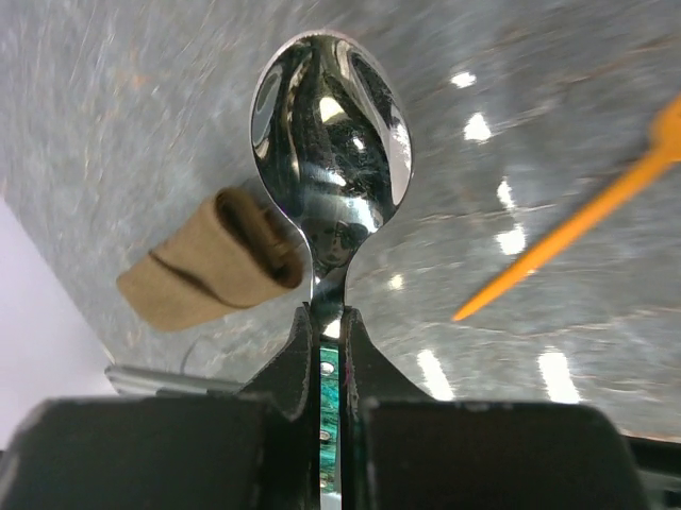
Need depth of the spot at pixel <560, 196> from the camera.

~183 millimeters

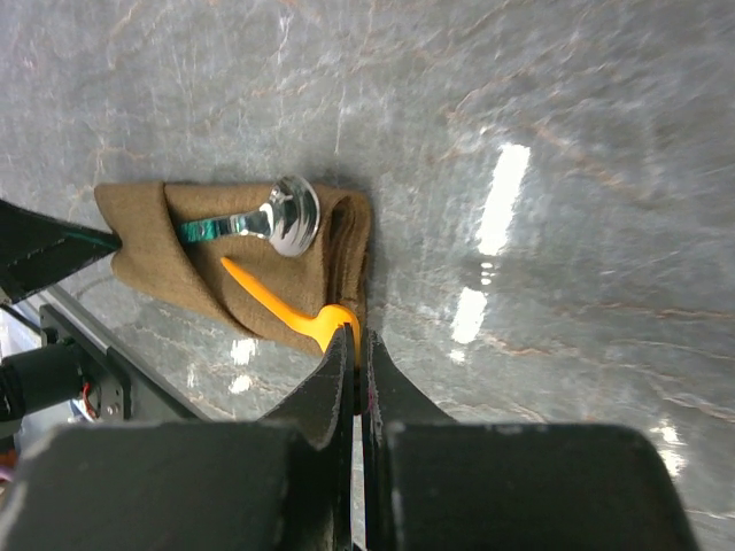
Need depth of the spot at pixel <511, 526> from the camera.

~30 millimeters

